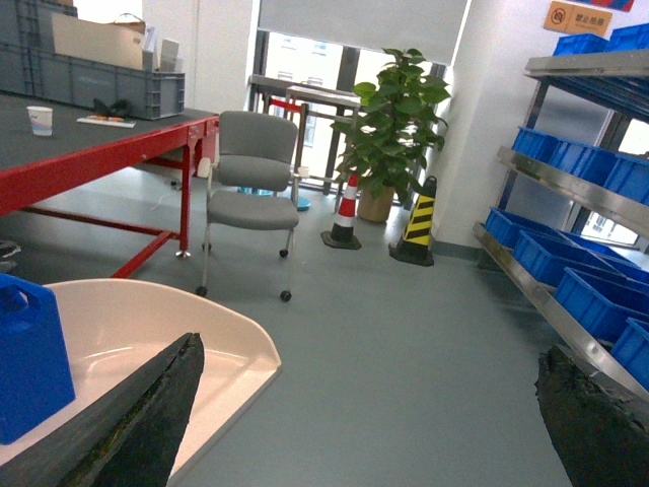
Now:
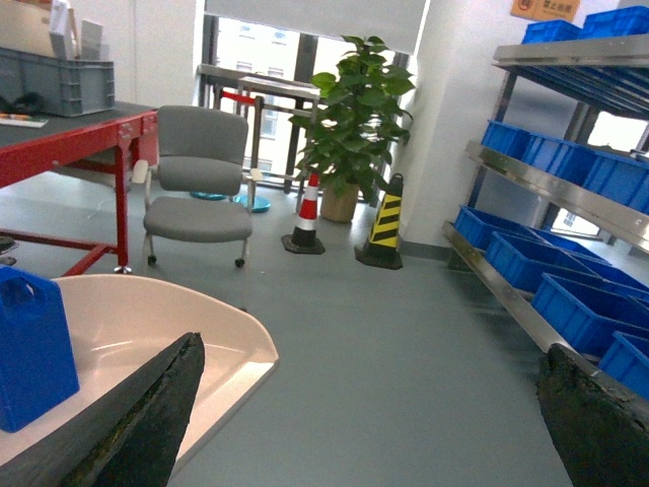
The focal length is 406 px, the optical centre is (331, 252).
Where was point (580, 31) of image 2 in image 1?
[607, 44]
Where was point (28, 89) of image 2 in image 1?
[120, 97]
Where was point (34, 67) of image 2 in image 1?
[126, 78]
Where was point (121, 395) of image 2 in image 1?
on the gripper
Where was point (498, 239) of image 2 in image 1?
[525, 238]
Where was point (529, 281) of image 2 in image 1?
[553, 275]
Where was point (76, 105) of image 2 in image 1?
[156, 109]
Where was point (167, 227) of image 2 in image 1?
[226, 215]
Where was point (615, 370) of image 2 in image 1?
[625, 355]
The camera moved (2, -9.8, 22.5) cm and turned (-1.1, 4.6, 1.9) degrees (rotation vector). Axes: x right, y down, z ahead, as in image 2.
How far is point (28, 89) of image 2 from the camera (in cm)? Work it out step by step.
Same point in image 1: (120, 97)
Lens distortion: small
Corrected for the turn = (120, 97) rotated by (1.1, -4.6, -1.9) degrees = (69, 88)
Parallax in x = 69 - 28 = 41 px
Pixels from centre = 69 - 331 = -262 px
Depth = (focal length · move right - pixels from centre · move ahead) / parallax = (406 · 2 - (-262) · 22.5) / 41 = (812 - (-5895)) / 41 = 6707 / 41 = 163.6 cm
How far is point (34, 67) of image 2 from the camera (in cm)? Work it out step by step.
Same point in image 1: (126, 78)
Lens distortion: small
Corrected for the turn = (126, 78) rotated by (1.1, -4.6, -1.9) degrees = (75, 68)
Parallax in x = 75 - 34 = 41 px
Pixels from centre = 75 - 331 = -256 px
Depth = (focal length · move right - pixels from centre · move ahead) / parallax = (406 · 2 - (-256) · 22.5) / 41 = (812 - (-5760)) / 41 = 6572 / 41 = 160.3 cm
